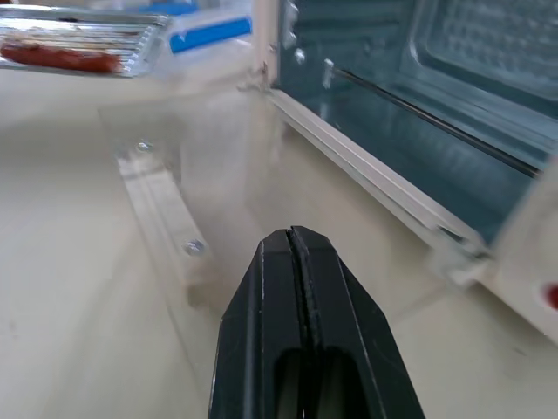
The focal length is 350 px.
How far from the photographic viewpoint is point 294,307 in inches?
2.46

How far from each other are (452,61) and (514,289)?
27.6cm

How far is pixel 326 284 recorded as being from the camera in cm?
6.7

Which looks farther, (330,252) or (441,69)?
(441,69)

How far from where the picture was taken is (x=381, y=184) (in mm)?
222

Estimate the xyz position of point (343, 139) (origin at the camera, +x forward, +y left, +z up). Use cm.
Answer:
(24.9, -5.0, 5.1)

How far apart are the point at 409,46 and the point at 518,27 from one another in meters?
0.101

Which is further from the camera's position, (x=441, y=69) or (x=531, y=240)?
(x=441, y=69)

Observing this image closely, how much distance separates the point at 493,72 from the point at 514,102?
1.45 inches

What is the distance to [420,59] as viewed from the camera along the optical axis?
0.375 metres

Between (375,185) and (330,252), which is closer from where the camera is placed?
(330,252)

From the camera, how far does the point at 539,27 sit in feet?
0.958

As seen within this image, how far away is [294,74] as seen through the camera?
319 millimetres

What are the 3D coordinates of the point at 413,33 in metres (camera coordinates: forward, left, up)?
(0.370, -0.151, 0.190)

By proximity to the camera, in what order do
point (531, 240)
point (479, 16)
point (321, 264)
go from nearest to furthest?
point (321, 264), point (531, 240), point (479, 16)

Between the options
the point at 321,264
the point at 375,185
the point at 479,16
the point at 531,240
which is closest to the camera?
the point at 321,264

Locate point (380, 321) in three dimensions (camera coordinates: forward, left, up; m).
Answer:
(0.063, -0.019, -0.021)

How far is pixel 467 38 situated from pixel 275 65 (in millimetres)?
198

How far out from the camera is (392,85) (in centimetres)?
39.2

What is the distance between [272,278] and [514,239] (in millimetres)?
144

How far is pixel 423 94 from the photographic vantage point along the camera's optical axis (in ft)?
1.255

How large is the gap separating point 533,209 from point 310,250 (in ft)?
0.413

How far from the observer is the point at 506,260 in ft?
0.545
